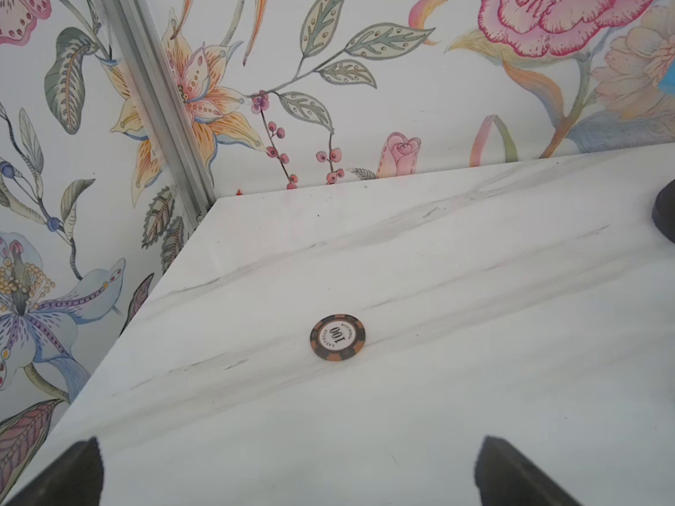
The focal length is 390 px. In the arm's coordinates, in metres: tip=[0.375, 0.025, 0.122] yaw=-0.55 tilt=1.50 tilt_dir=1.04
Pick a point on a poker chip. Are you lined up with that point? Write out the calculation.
Poker chip: at (340, 331)
Going straight down, the gripper lands: below the image
Offset right in the image: about 0.010 m
Offset up in the image: about 0.158 m
Image right, in the arm's axes = (cos(yaw), sin(yaw)) = (cos(-0.55), sin(-0.55)) = (0.853, -0.523)
Image up, in the arm's axes = (-sin(yaw), cos(yaw)) = (0.523, 0.853)
Move = offset right * image right + offset up * image up = 0.010 * (0.853, -0.523) + 0.158 * (0.523, 0.853) = (0.091, 0.130) m
New position = tip + move = (0.375, 0.025) + (0.091, 0.130) = (0.466, 0.155) m
Distance to move = sqrt(0.091^2 + 0.130^2) = 0.159 m
Lined up (within 0.02 m)? 0.159 >= 0.02, so no
